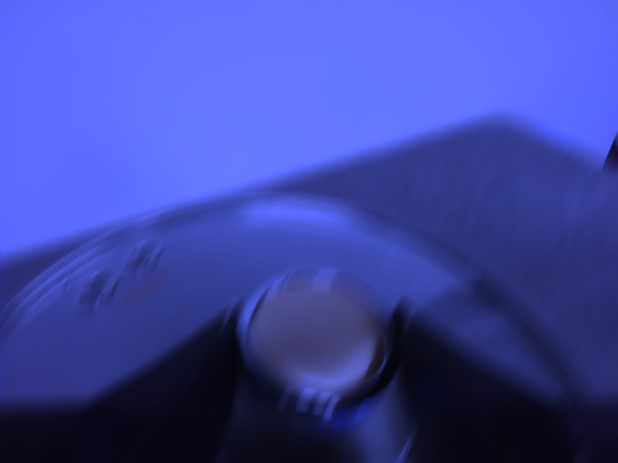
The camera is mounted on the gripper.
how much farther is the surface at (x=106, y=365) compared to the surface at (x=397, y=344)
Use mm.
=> 34 millimetres
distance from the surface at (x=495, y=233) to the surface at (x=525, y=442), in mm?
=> 697 millimetres
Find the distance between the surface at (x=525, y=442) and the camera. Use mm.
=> 61 millimetres
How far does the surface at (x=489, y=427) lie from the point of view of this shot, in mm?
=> 71 millimetres
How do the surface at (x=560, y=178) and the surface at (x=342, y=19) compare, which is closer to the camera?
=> the surface at (x=342, y=19)
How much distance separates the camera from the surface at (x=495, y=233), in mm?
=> 707 millimetres
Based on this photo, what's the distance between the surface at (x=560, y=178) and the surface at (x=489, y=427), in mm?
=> 891 millimetres
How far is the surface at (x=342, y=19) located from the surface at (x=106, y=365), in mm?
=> 700 millimetres
